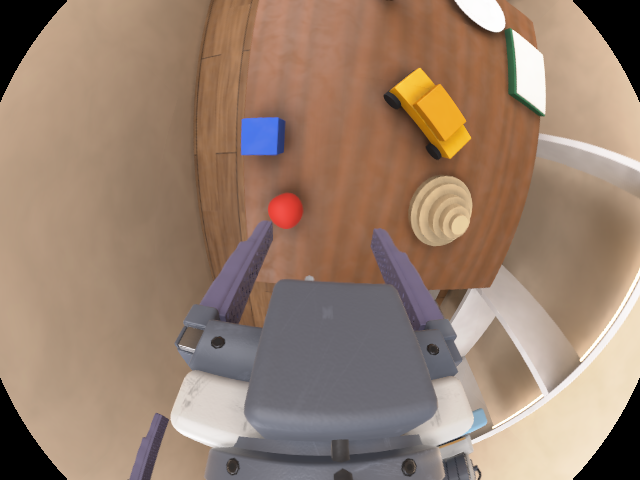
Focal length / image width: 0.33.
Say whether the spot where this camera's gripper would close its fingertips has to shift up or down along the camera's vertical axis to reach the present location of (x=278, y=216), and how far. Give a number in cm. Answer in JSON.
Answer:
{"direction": "up", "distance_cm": 3.1}

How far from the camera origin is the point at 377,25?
0.210m

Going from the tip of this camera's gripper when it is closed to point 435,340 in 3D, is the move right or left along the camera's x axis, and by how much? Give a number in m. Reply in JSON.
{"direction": "right", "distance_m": 0.037}

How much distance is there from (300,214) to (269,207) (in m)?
0.051

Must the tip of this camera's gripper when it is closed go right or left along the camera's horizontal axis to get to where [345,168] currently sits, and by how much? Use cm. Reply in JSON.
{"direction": "right", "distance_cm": 4.0}

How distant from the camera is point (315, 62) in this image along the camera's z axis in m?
0.251

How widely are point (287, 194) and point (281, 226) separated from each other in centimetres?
5.2

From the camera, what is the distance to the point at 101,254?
18.54 inches

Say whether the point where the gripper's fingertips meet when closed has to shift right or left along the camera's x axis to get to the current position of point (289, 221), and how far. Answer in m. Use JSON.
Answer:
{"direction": "left", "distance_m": 0.049}

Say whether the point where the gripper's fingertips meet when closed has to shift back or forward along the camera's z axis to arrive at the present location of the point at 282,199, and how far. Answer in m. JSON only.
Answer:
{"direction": "forward", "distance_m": 0.148}

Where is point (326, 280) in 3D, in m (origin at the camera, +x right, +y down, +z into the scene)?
(0.014, 0.086, 0.440)

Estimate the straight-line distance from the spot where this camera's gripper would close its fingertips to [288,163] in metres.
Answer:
0.211

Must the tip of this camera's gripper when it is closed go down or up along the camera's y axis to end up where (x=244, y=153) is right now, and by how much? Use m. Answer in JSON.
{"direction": "up", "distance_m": 0.120}

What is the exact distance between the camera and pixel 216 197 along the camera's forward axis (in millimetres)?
1192

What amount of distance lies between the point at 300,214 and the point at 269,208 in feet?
0.166

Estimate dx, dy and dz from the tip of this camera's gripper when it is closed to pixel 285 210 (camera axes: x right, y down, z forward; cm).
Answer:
(-5.4, -4.0, 14.3)

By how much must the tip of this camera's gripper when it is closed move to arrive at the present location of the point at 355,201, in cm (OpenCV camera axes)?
(6.0, -6.3, 19.2)

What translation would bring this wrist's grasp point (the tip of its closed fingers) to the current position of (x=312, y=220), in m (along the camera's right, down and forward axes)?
(-0.016, -0.030, 0.210)

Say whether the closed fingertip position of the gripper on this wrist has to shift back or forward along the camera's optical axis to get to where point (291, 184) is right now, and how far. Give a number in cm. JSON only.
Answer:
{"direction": "forward", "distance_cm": 18.0}

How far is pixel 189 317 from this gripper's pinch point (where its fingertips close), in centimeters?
12.0
